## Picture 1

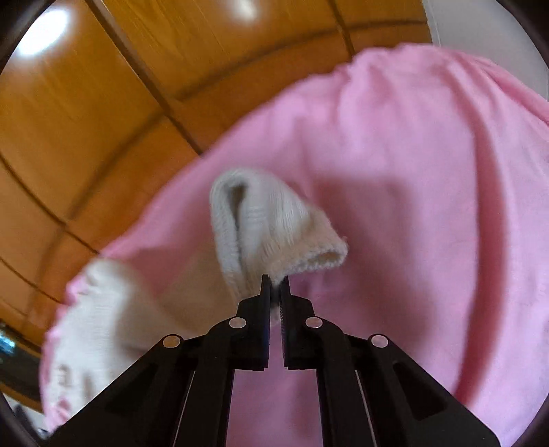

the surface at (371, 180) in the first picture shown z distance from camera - 19.6 cm
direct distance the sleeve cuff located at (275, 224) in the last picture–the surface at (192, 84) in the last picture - 33.5 cm
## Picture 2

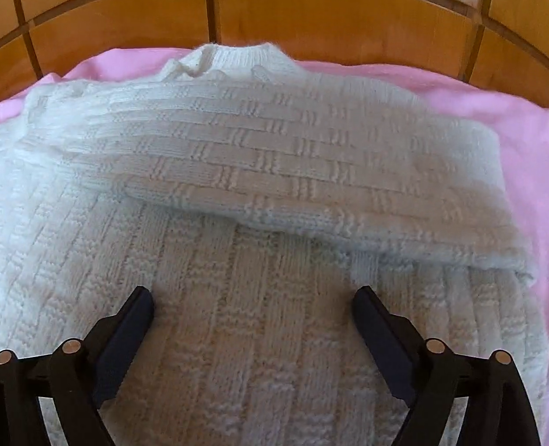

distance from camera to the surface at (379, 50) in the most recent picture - 31.1 cm
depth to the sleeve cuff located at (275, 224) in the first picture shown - 14.0 cm
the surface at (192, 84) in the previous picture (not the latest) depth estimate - 29.8 cm
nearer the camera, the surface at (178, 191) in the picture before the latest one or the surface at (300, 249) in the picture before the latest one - the surface at (300, 249) in the picture before the latest one
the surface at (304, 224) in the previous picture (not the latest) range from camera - 14.1 cm
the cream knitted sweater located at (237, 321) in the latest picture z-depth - 10.3 cm
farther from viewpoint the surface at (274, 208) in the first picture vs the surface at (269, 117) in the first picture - the surface at (269, 117) in the first picture
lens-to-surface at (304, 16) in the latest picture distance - 28.9 cm
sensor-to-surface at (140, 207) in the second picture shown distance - 13.0 cm
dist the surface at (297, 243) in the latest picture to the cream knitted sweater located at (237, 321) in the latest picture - 4.4 cm
